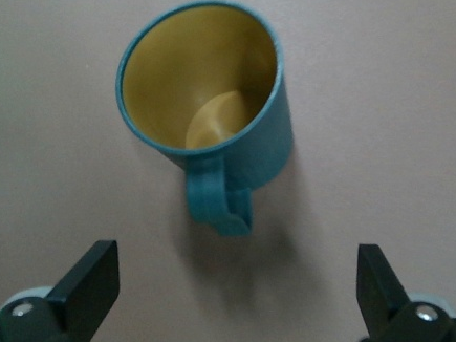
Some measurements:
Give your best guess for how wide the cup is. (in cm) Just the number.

6.5

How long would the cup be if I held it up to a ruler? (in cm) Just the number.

11.4

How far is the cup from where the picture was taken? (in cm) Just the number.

27.5

